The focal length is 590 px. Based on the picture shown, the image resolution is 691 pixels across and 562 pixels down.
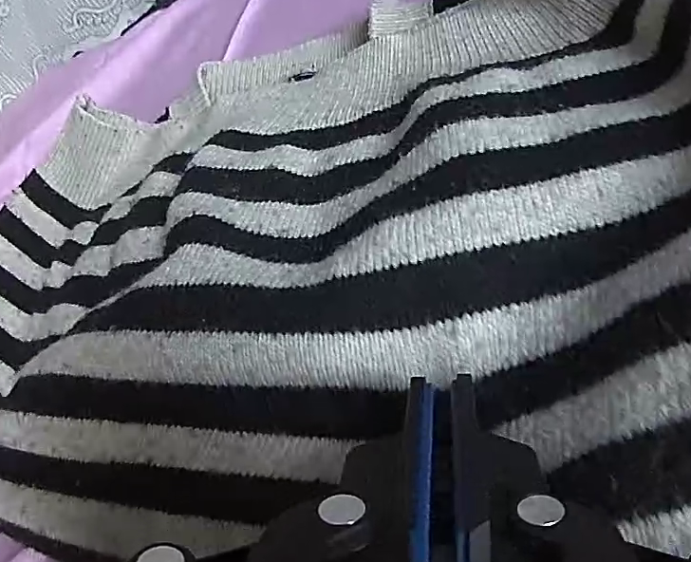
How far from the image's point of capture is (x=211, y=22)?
398 millimetres

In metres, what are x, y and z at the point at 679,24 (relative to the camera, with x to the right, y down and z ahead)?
(0.087, -0.069, 0.127)

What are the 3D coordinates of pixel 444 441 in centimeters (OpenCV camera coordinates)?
(1.8, 3.0, 10.4)

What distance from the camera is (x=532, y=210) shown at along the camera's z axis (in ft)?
0.419

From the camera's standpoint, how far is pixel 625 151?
0.125m

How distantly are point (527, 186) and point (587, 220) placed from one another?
0.018m

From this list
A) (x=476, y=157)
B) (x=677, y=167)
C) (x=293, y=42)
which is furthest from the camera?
(x=293, y=42)

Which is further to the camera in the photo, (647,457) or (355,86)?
(355,86)

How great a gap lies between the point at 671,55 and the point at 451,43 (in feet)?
0.303

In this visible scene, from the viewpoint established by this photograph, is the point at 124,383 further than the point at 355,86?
No

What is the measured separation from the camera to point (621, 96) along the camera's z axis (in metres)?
0.137

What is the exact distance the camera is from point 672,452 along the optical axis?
0.083 metres

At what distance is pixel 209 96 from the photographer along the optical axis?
29.9 cm

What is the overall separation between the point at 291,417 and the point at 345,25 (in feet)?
0.735

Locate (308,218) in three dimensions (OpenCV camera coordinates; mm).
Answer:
(-11, -18, 167)

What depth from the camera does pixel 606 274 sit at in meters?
0.111

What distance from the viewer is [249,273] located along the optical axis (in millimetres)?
156

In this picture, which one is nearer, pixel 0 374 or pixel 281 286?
pixel 281 286

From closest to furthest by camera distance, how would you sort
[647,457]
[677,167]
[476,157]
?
[647,457] < [677,167] < [476,157]

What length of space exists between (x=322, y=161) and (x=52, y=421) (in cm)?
12.7

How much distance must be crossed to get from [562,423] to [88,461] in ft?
0.450

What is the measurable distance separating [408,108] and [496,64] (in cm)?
3.3

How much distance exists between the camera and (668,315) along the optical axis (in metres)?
0.095
